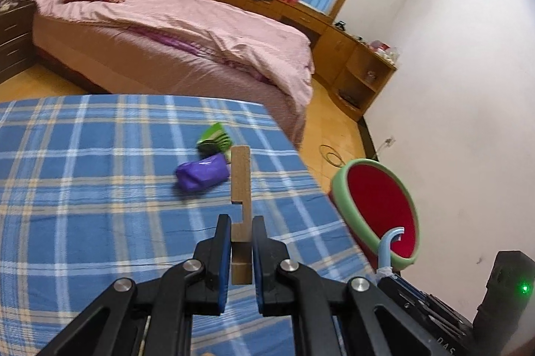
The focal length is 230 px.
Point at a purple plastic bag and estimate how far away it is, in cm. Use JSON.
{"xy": [195, 176], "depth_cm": 25.6}
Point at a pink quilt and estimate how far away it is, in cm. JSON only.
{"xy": [214, 32], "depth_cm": 85.8}
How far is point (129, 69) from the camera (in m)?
0.894
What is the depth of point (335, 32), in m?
2.442
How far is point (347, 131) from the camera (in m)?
2.098
